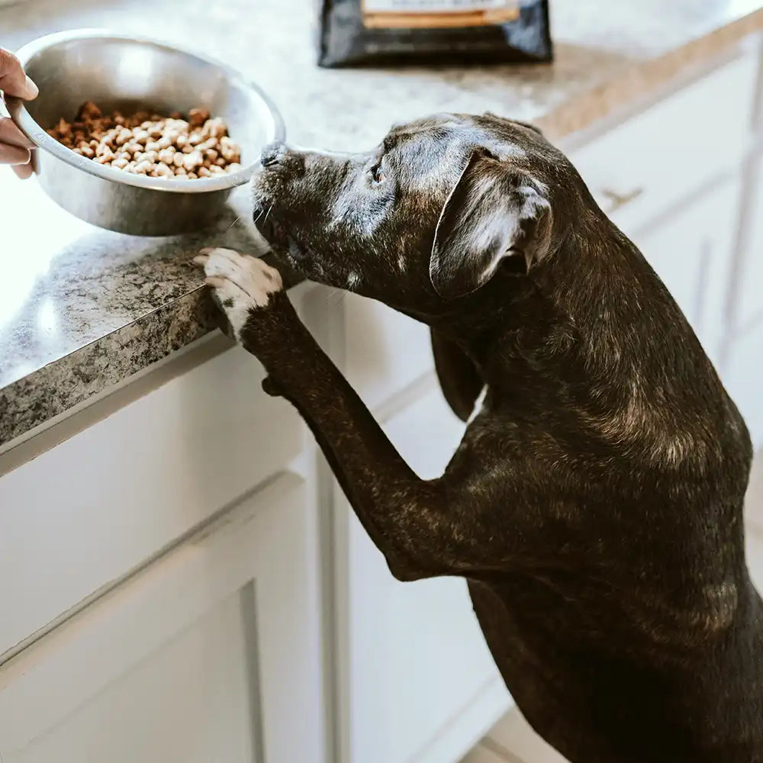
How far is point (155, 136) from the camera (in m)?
1.205
